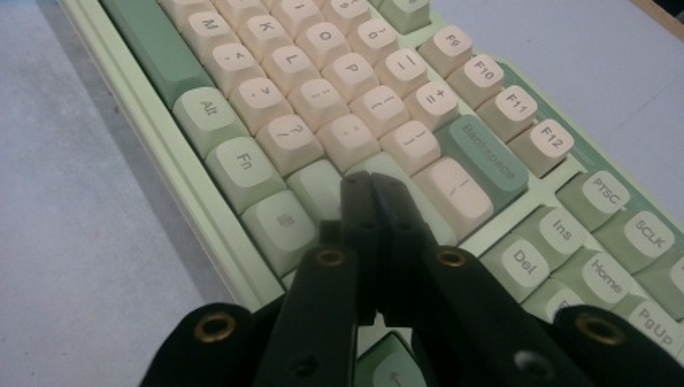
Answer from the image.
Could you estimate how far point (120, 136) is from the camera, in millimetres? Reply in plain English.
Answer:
The distance between the lens and point (120, 136) is 134 mm.
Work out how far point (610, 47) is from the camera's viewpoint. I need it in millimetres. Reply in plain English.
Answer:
From where the picture was taken, point (610, 47) is about 254 mm away.
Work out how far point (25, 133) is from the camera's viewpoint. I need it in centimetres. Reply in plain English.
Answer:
From the viewpoint of this photo, point (25, 133) is 12.7 cm away.
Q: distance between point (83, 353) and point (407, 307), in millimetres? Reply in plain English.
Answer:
The distance separating point (83, 353) and point (407, 307) is roughly 94 mm.
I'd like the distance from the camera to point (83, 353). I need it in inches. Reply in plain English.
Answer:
Looking through the camera, point (83, 353) is about 4.0 in away.
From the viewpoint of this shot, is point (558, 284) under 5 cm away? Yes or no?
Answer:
no
